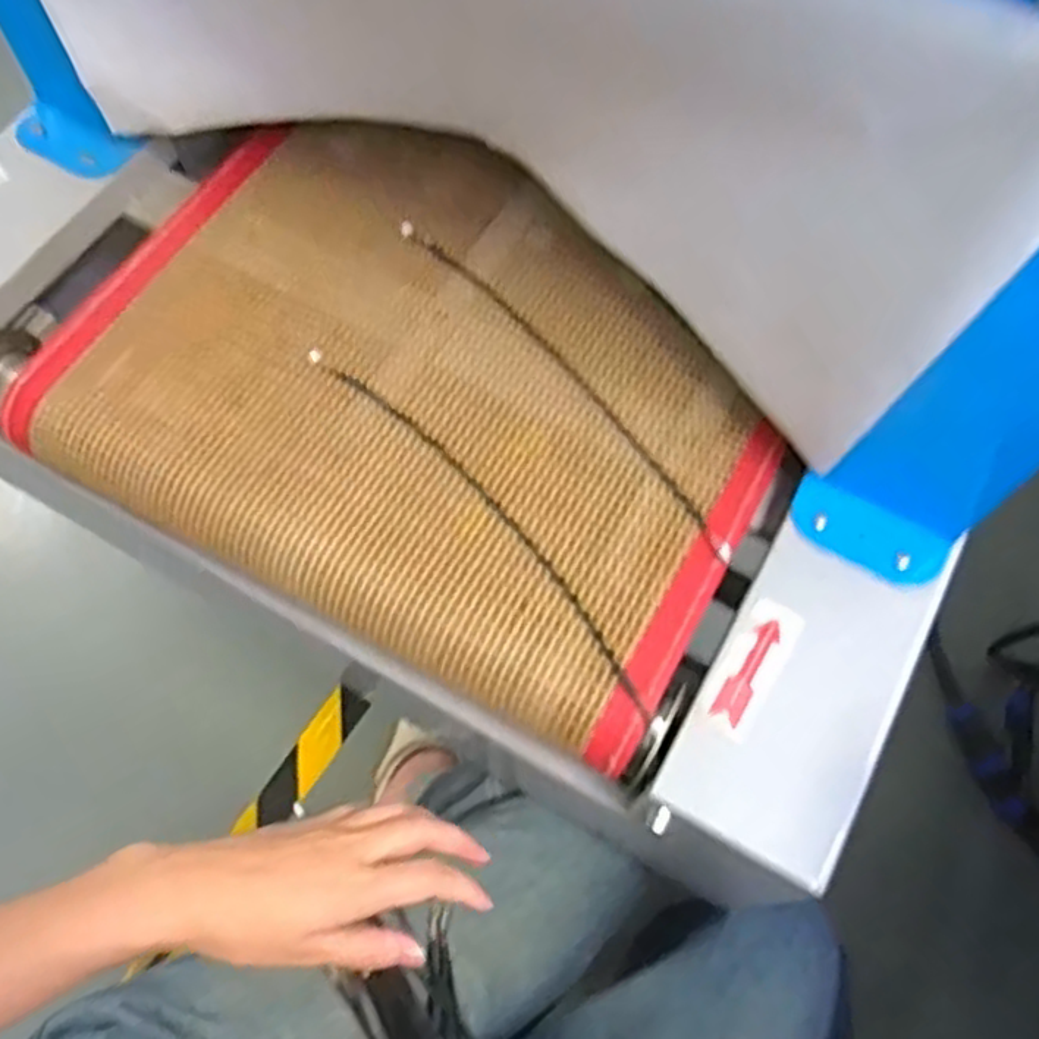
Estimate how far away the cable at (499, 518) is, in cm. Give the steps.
Endpoints: (336, 369), (652, 717)
True size ≈ 24.7 cm
Size in the image = √((652 − 336)² + (717 − 369)²) = 470 px
Focal length ≈ 910 px
Distance from the camera = focal length × true size / size in the image = 910 × 24.7 / 470 = 47.8 cm
